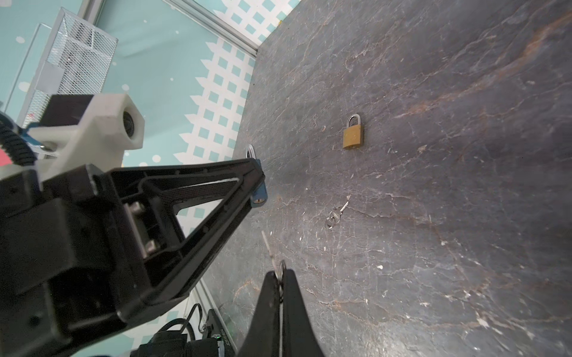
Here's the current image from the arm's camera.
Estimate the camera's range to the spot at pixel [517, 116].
0.14 m.
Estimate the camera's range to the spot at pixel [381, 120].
0.23 m.
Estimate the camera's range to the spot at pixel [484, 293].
0.14 m.
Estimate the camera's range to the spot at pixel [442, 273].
0.15 m.
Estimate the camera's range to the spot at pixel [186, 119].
0.63 m.
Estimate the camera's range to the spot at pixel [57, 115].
0.12 m.
